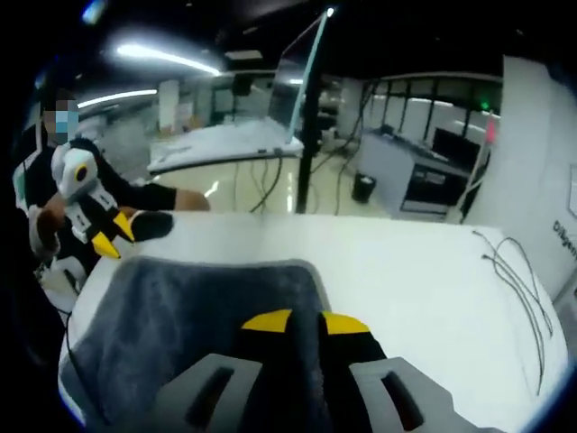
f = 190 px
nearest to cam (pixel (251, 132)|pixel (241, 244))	pixel (241, 244)
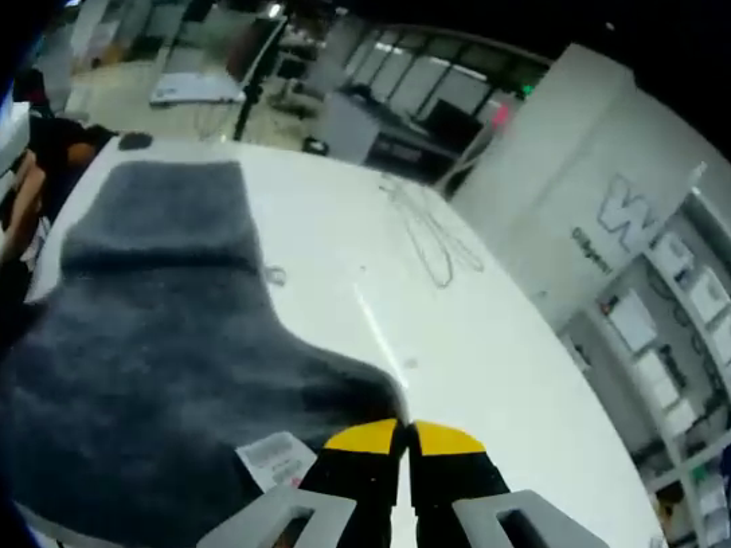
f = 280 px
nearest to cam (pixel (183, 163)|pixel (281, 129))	pixel (183, 163)
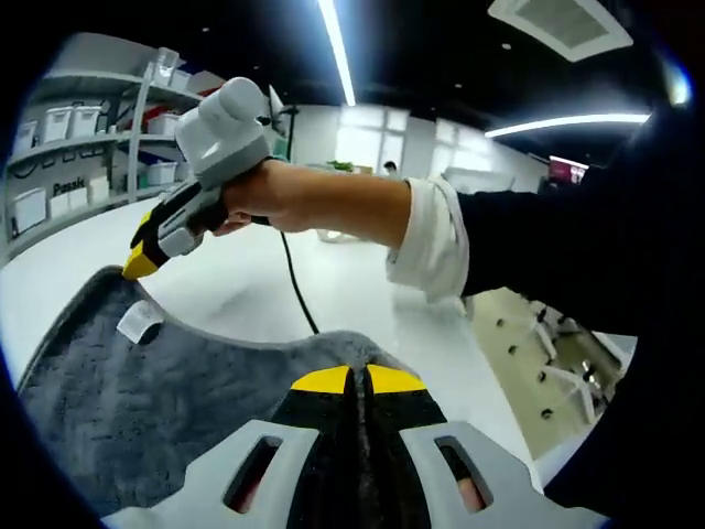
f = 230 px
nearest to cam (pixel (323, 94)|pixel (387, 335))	pixel (387, 335)
